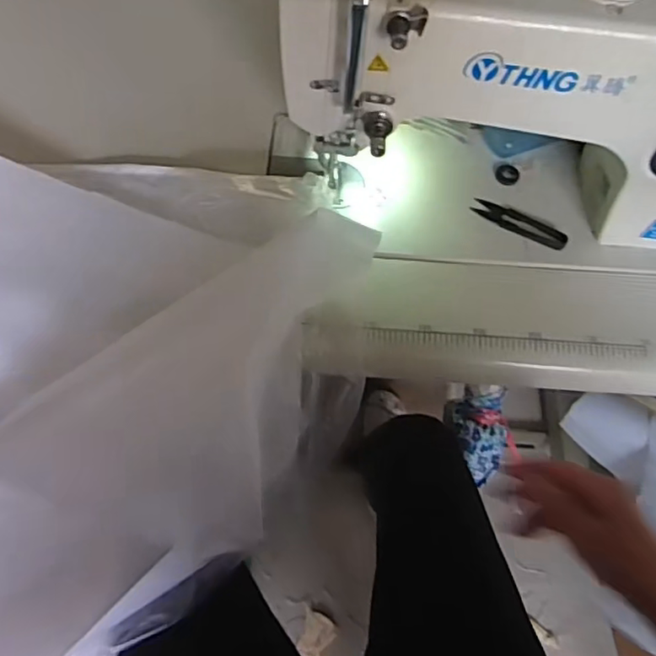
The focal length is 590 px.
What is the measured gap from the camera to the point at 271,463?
550mm

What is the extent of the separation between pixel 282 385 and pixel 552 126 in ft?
1.024

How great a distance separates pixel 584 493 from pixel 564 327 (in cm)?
16.7

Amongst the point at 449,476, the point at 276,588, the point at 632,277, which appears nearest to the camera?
the point at 632,277

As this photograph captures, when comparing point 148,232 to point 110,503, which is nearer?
point 110,503

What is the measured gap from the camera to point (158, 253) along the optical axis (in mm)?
541

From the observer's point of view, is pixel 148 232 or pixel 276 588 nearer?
pixel 148 232

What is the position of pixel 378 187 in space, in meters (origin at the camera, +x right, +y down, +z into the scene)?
(0.052, -0.147, 0.620)

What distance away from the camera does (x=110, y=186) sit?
57.6 cm

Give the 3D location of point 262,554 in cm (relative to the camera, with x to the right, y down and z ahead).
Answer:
(-12.7, 43.9, 114.8)

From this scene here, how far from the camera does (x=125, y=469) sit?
1.566 feet

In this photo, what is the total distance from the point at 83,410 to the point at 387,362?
26.1cm

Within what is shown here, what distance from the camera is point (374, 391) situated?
1.194 metres

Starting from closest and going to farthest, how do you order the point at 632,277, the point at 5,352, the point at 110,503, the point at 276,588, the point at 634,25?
the point at 634,25, the point at 110,503, the point at 5,352, the point at 632,277, the point at 276,588

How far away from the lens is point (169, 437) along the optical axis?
0.495m

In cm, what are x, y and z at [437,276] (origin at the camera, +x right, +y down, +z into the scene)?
(10.0, -4.8, 54.5)

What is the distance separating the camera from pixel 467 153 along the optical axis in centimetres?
64.2

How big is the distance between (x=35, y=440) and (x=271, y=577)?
0.810m

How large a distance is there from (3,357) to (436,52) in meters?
0.438

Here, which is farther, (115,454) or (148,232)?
(148,232)

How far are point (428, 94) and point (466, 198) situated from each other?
0.179m

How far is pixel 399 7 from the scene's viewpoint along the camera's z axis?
0.401 meters

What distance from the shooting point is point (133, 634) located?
1.830 ft
